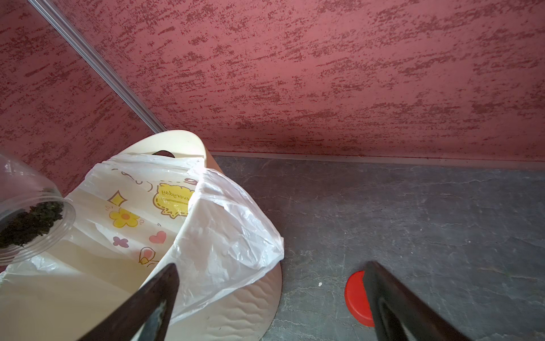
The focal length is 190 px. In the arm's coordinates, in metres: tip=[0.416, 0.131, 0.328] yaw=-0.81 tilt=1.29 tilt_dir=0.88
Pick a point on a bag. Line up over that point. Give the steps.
Bag: at (161, 211)
Going straight down, the gripper lands: below the picture
Offset right in the picture ≈ -0.242 m
Offset up in the picture ≈ 0.155 m
Picture right, in the arm's axes = (cos(yaw), sin(yaw)) = (cos(-0.81), sin(-0.81)) = (0.689, -0.724)
Picture up, in the arm's axes = (-sin(yaw), cos(yaw)) = (0.724, 0.689)
Move = offset right × picture right + offset up × picture up = -0.242 × (0.689, -0.724) + 0.155 × (0.724, 0.689) = (-0.055, 0.282) m
Goal = tip + move = (0.416, 0.131) + (-0.055, 0.282) = (0.361, 0.413) m
Distance to move = √((-0.055)² + 0.282²) = 0.287 m
Lined up before the move (within 0.02 m)? 0.287 ≥ 0.02, so no
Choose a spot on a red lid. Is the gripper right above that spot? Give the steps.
Red lid: at (354, 290)
Going straight down, the gripper lands: below the picture
Offset right in the picture ≈ 0.035 m
Offset up in the picture ≈ 0.060 m
Picture right, in the arm's axes = (cos(yaw), sin(yaw)) = (cos(-0.81), sin(-0.81)) = (0.689, -0.724)
Picture up, in the arm's axes = (-sin(yaw), cos(yaw)) = (0.724, 0.689)
Move = offset right × picture right + offset up × picture up = 0.035 × (0.689, -0.724) + 0.060 × (0.724, 0.689) = (0.068, 0.016) m
Goal = tip + move = (0.416, 0.131) + (0.068, 0.016) = (0.484, 0.147) m
Distance to move = √(0.068² + 0.016²) = 0.070 m
Lined up (within 0.02 m)? 0.070 ≥ 0.02, so no
